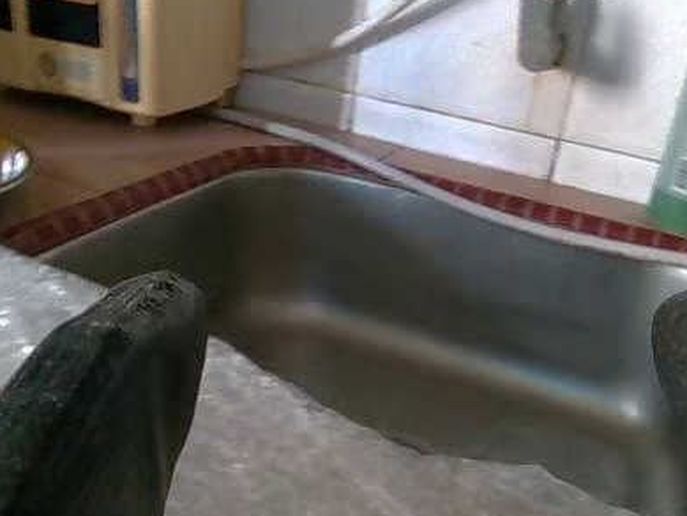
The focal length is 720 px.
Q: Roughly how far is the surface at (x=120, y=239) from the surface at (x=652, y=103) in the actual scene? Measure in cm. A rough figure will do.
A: Estimated: 42 cm.
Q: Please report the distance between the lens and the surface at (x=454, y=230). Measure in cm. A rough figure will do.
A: Maybe 55 cm.
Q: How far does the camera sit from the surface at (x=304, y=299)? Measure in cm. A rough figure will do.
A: Its depth is about 62 cm.
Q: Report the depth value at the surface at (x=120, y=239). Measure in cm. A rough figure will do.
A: About 46 cm from the camera.
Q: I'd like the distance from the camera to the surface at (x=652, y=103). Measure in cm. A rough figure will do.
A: Roughly 55 cm from the viewpoint.
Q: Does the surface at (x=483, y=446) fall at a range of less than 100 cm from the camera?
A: Yes.
